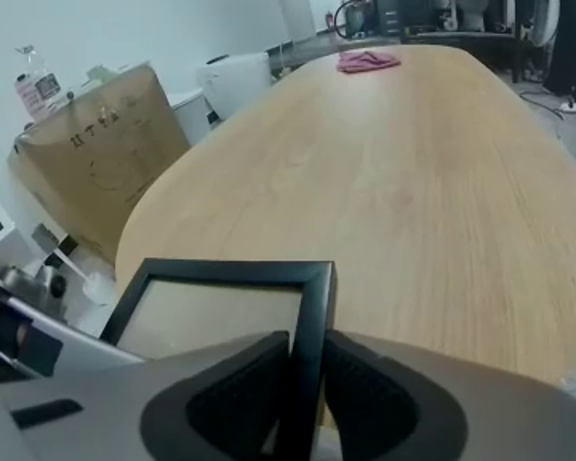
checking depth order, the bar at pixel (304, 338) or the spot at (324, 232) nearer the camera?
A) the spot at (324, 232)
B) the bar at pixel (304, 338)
B
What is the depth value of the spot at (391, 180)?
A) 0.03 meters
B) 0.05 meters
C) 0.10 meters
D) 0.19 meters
D
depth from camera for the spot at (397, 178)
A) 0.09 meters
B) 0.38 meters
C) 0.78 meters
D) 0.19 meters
D
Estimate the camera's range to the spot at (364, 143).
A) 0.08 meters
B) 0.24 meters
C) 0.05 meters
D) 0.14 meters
B
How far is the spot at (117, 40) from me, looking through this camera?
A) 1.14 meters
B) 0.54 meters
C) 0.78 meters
A
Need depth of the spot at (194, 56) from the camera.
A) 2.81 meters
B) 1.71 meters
B
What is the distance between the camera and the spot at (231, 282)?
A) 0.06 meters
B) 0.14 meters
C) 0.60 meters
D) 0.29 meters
B
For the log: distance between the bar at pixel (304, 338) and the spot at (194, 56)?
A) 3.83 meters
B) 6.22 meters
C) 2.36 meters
C
